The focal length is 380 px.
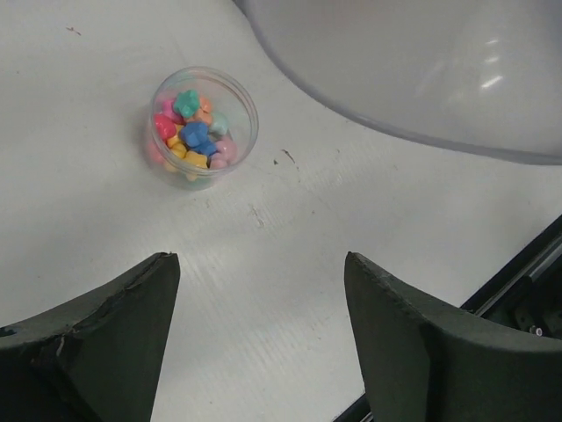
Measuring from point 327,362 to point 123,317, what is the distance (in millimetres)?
294

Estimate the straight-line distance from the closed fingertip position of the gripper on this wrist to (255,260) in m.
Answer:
0.19

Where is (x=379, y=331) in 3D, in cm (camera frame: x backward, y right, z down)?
(-10.5, 2.7, 3.3)

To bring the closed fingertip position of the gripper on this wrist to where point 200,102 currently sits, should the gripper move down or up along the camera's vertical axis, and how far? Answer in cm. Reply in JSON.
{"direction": "up", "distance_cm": 11.0}

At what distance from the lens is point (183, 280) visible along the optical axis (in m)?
0.31

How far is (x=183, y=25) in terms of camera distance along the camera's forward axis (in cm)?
34.8

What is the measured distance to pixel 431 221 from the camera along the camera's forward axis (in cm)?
42.8

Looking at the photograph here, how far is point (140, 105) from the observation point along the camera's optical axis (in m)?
0.32

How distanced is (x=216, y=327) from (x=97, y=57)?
24.8cm

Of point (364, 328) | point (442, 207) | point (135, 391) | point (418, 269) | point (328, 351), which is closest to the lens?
point (135, 391)

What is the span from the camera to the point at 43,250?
0.27 meters

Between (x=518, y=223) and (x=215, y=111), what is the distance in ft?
1.30

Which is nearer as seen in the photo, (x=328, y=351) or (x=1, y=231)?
(x=1, y=231)

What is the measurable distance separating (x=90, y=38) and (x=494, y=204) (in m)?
0.47

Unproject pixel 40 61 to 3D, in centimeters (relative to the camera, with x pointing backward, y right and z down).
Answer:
(-29.5, -19.3, -12.0)

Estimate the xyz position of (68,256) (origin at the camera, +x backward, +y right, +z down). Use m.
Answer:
(-0.280, -0.161, 0.034)

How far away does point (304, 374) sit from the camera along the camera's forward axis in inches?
13.37

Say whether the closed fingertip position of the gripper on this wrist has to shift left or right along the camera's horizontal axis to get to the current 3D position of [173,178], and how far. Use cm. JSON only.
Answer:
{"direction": "left", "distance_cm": 8.1}

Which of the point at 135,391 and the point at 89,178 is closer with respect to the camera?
the point at 135,391

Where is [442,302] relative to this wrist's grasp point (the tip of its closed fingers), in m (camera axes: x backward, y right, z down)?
(0.056, 0.047, 0.002)

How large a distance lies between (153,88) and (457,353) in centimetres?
32.7

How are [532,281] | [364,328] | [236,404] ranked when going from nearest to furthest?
[364,328], [236,404], [532,281]

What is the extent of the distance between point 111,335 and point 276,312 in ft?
0.86

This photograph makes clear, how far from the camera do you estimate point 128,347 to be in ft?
0.31

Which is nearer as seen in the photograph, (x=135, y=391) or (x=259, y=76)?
(x=135, y=391)

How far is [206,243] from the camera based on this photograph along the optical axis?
32.4 cm

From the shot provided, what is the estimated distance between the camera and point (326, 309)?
35.9 cm
